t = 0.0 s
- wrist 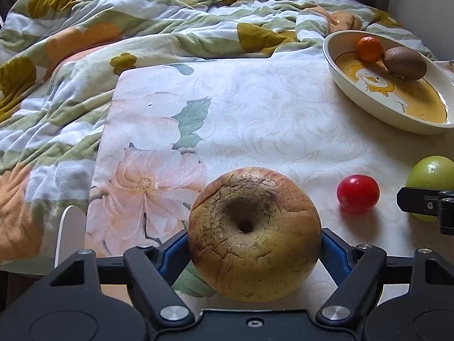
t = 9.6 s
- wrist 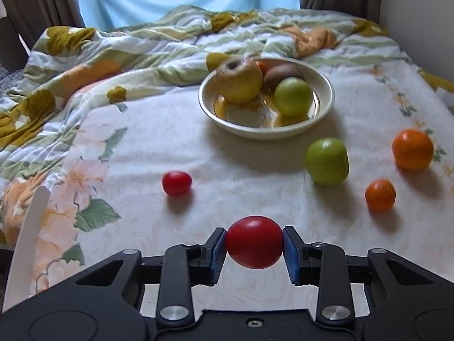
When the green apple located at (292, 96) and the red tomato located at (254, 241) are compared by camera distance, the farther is the green apple.
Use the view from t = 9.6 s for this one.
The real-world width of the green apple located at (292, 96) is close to 2.1 inches.
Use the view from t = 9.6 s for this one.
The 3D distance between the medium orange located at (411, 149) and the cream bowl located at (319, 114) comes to 5.0 inches.
